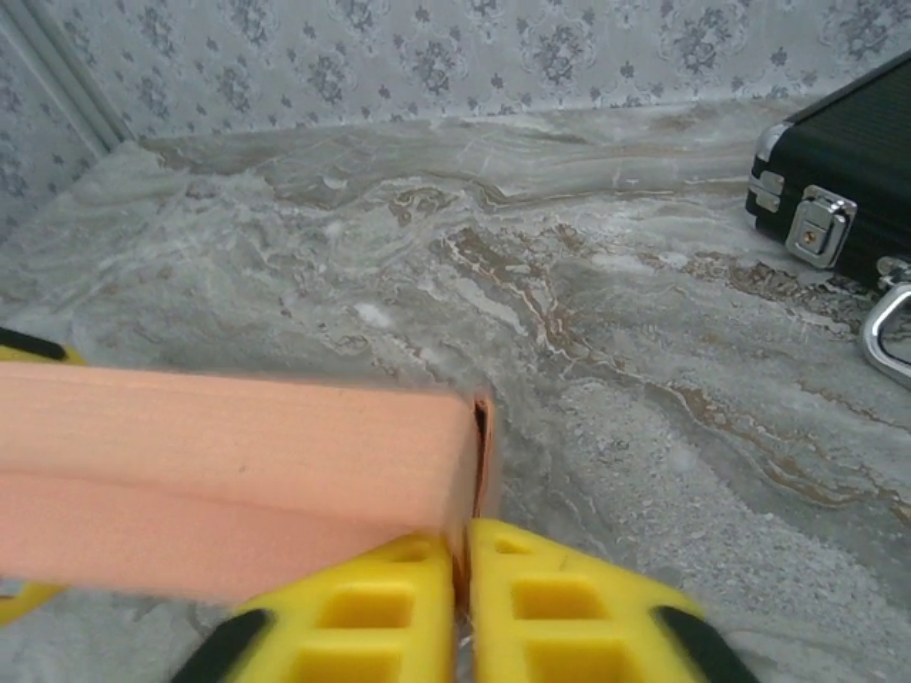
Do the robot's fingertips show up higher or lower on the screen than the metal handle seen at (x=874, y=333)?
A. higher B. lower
B

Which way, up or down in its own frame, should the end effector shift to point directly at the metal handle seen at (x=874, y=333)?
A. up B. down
B

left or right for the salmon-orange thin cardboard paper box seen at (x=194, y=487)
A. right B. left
B

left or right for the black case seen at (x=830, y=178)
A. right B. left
A

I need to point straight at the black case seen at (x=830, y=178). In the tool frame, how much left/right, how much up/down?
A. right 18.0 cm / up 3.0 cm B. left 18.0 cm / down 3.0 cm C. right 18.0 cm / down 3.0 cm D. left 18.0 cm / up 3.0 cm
A

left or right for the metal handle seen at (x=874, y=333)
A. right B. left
A

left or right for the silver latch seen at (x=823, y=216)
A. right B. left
A

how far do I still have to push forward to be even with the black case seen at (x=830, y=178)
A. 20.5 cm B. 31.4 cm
A

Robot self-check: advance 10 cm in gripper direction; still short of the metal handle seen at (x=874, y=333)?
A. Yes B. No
A

